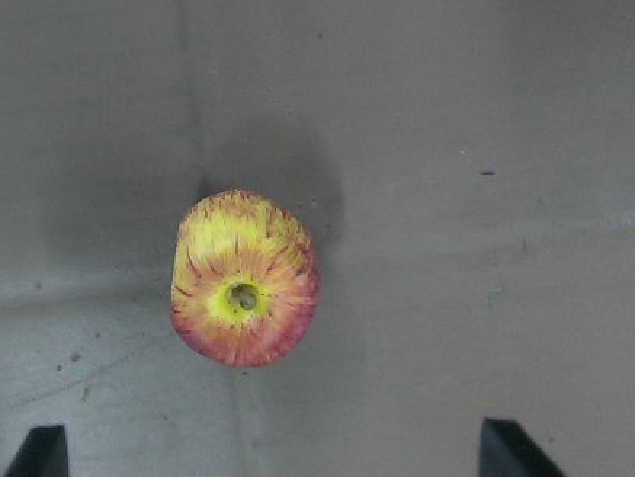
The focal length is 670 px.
the apple alignment move from the gripper axis = left: 0.2 cm; up: 1.9 cm
remaining TCP advance to the apple = 10.8 cm
